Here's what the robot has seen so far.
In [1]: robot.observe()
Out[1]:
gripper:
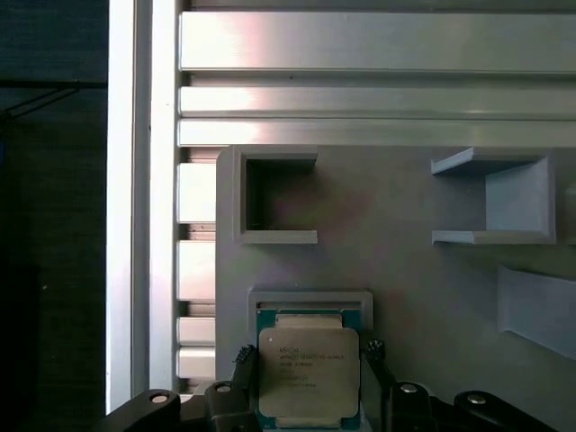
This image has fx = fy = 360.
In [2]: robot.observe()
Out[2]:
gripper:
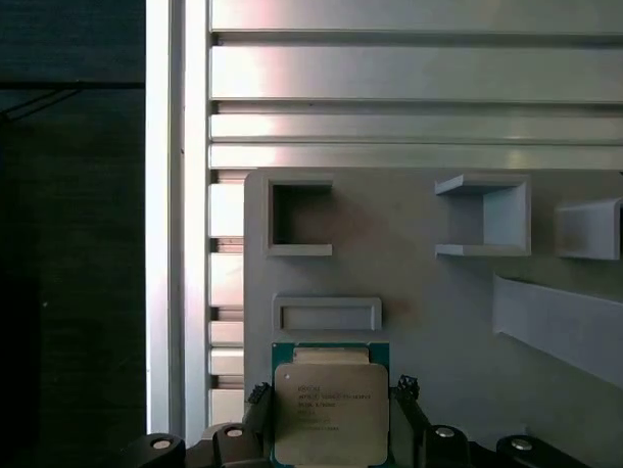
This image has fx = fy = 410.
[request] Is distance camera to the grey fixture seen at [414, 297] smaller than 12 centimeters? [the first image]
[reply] no
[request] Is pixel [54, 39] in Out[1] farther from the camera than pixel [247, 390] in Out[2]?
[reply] yes
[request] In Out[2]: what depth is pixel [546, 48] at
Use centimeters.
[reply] about 23.5 centimeters
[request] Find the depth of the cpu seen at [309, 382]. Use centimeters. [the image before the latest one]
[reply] about 15.0 centimeters
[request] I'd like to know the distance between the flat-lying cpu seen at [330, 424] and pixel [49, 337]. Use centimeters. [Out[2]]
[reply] about 116.2 centimeters
